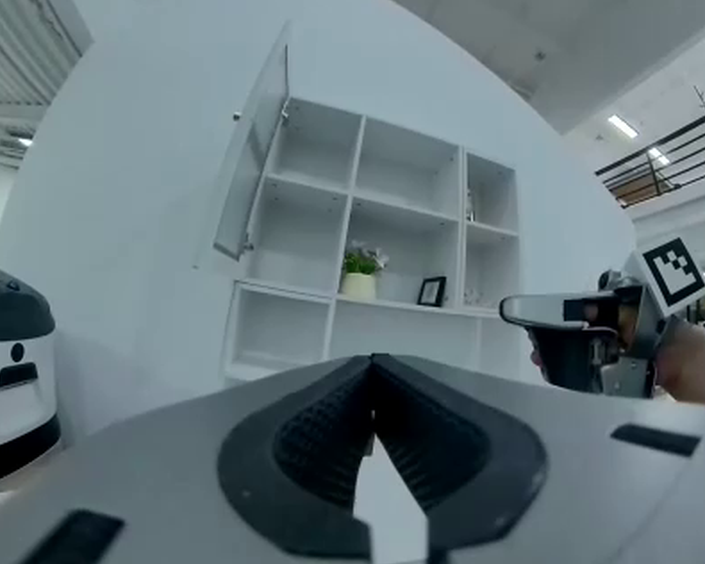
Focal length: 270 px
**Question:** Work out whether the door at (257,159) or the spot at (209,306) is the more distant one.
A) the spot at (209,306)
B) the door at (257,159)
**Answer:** A

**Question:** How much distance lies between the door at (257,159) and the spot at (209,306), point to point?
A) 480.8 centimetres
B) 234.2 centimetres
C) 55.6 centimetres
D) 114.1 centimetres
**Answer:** C

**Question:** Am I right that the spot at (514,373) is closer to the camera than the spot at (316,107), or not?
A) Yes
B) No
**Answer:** B

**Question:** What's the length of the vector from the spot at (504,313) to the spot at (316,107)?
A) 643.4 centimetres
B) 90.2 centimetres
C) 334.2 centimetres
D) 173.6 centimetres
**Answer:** B

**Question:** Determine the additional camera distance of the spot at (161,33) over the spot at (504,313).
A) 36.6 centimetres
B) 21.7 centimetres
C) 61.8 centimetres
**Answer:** C

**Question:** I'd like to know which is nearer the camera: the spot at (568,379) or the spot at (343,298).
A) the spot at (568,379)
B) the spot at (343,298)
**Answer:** A

